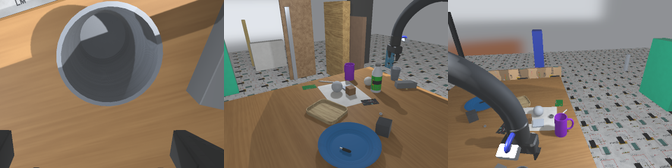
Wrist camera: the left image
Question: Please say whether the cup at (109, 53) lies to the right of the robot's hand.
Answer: yes

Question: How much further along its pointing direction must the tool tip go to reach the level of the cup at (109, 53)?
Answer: 0.140 m

